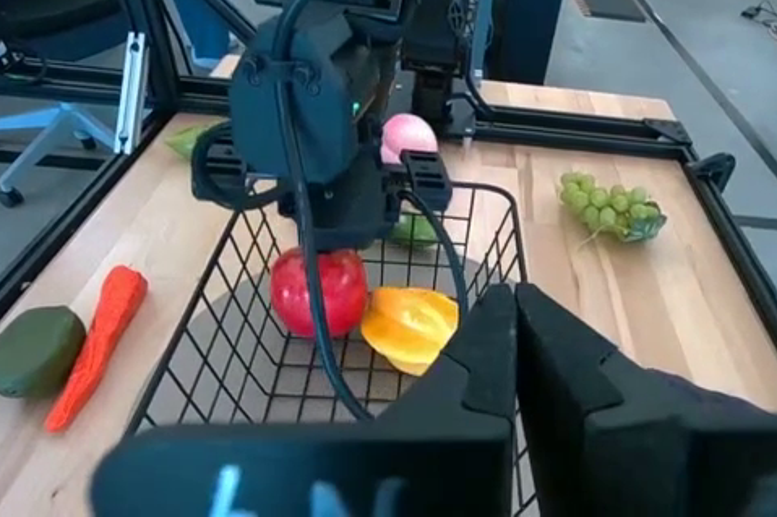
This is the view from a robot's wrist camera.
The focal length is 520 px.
Prompt: With a reach of 0.2 meters from the fingertips, would the gripper be unable to touch the yellow fruit located at (409, 326) without moving the arm? Answer yes or no.
Response: yes

Prompt: As pictured, is the tomato located at (343, 286) to the right or the left of the gripper fingers?
Response: left

